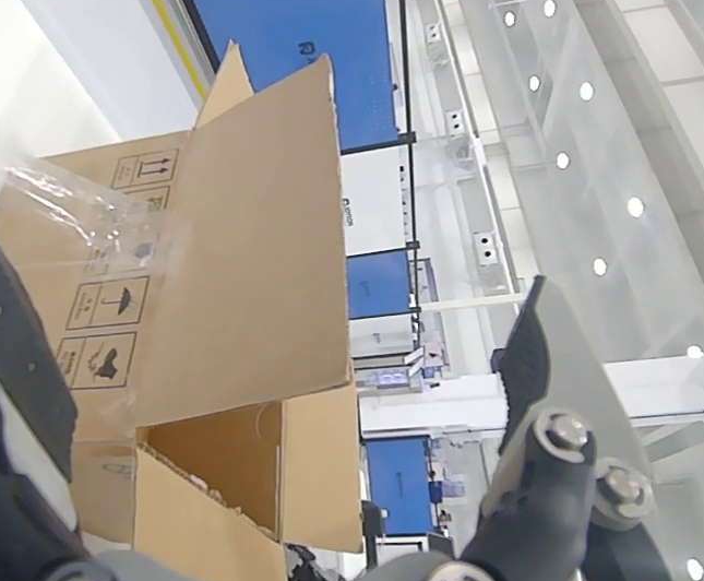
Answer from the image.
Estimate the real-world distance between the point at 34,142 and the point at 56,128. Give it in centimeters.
~3.9 centimeters
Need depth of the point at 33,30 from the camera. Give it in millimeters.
~417 millimeters
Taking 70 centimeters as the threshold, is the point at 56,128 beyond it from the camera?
no
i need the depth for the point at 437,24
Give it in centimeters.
~706.2 centimeters
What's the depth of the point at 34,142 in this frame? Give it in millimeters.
~412 millimeters
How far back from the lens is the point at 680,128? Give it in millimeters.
~5144 millimeters
